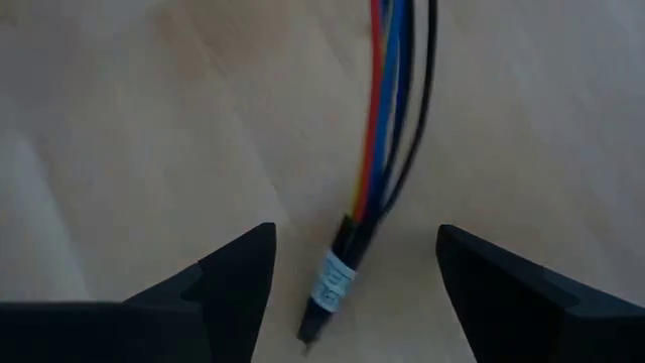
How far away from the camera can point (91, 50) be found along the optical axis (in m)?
0.145

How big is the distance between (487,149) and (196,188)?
0.372ft

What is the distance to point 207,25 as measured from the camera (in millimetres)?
138

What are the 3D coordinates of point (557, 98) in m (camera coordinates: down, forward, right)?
(-0.030, 0.116, 0.083)

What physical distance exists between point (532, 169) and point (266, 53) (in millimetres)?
110

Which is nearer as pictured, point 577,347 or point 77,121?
point 577,347

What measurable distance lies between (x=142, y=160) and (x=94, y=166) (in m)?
0.024

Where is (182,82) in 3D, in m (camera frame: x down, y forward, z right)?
(-0.043, 0.138, -0.060)

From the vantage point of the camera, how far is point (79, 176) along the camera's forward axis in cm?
14.2

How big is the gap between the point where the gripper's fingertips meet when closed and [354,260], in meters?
0.014

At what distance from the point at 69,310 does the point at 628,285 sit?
150 millimetres

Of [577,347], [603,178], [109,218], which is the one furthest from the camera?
[109,218]

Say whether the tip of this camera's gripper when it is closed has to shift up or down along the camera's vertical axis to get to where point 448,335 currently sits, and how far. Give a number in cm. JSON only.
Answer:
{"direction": "down", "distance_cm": 3.6}

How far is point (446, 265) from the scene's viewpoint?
0.096 m

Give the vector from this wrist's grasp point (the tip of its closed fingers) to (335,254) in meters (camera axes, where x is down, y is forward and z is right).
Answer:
(0.007, 0.011, -0.007)

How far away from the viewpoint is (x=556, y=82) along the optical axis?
0.381 feet

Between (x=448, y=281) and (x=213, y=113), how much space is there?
0.108 metres

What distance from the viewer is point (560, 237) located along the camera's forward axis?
0.113m

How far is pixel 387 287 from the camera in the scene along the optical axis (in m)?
0.120

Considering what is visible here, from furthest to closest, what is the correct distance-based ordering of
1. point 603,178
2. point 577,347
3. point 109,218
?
point 109,218 > point 603,178 > point 577,347

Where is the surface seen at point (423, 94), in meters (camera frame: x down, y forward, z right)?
(-0.033, 0.123, 0.037)

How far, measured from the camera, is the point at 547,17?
11.8 cm

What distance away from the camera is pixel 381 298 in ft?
0.394

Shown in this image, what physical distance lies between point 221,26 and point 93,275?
0.389 ft

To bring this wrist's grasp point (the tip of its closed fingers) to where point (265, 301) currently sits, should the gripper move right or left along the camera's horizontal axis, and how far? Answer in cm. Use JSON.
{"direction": "left", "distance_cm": 2.8}

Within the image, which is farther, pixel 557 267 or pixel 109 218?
pixel 109 218

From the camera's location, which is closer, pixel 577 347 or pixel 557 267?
pixel 577 347
